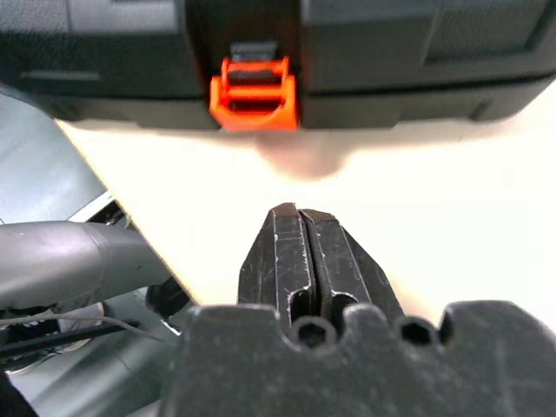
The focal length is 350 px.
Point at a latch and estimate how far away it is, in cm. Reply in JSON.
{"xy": [254, 91], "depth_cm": 11.3}
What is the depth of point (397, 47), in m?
0.10
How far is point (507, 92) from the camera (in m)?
0.12
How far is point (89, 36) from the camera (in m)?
0.11
